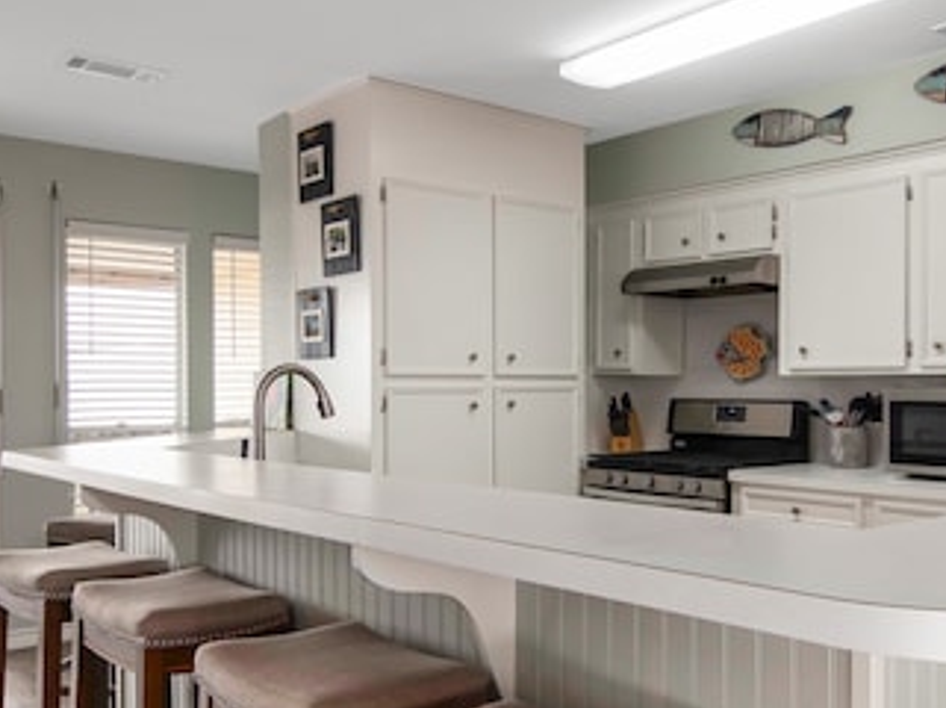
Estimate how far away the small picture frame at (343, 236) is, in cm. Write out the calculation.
Opposite edges: (340, 197), (341, 276)
Physical size ≈ 32.1 cm
Size in the image = √((341 - 340)² + (276 - 197)²) = 79 px
Focal length ≈ 1010 px
Distance from the camera = focal length × physical size / size in the image = 1010 × 32.1 / 79 = 410.4 cm
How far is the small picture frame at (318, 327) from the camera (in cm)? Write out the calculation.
Opposite edges: (316, 286), (315, 361)
Physical size ≈ 31.8 cm
Size in the image = √((316 - 315)² + (361 - 286)²) = 75 px
Distance from the camera = focal length × physical size / size in the image = 1010 × 31.8 / 75 = 428.2 cm
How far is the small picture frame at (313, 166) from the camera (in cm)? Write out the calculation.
Opposite edges: (315, 123), (315, 201)
Physical size ≈ 32.6 cm
Size in the image = 201 - 123 = 78 px
Distance from the camera = focal length × physical size / size in the image = 1010 × 32.6 / 78 = 422.1 cm
